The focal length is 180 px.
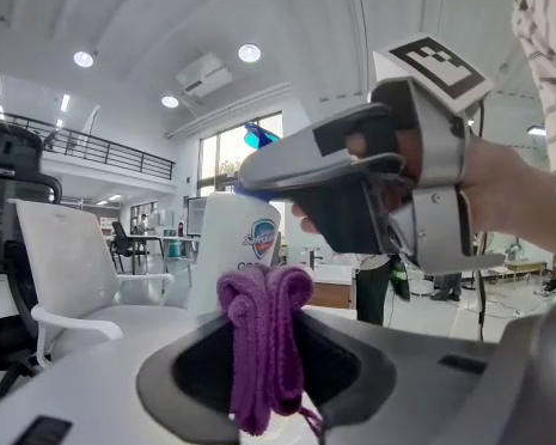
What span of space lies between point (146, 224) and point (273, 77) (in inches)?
237.36

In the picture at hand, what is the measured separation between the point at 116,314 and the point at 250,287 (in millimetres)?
860

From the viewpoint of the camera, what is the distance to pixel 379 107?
0.281 ft

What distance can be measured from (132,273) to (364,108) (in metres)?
3.33

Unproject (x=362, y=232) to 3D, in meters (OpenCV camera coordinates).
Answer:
(0.069, 0.008, 0.142)

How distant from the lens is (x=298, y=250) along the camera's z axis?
14.238 ft

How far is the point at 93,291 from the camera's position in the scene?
49.4 cm

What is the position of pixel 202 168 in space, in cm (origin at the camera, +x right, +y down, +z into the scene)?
(-251.3, -185.6, 562.7)

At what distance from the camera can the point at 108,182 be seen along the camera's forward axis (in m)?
3.81

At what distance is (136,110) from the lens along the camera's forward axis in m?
4.15

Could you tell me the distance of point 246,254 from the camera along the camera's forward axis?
12.8 centimetres

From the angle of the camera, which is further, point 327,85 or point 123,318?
point 327,85

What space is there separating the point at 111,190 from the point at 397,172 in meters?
6.93

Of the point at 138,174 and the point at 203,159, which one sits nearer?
the point at 138,174

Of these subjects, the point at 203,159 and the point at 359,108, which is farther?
the point at 203,159

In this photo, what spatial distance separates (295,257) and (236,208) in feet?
14.25

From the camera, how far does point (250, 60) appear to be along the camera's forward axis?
11.156ft

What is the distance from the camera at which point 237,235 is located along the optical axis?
12.5 cm

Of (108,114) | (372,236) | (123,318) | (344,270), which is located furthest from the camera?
(108,114)

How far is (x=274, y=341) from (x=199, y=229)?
1.99 metres

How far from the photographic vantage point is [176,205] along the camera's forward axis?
5672 mm

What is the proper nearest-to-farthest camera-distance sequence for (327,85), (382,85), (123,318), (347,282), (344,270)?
(382,85)
(123,318)
(347,282)
(344,270)
(327,85)

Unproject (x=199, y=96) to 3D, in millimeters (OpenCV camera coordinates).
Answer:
(-2292, -3842, 4480)
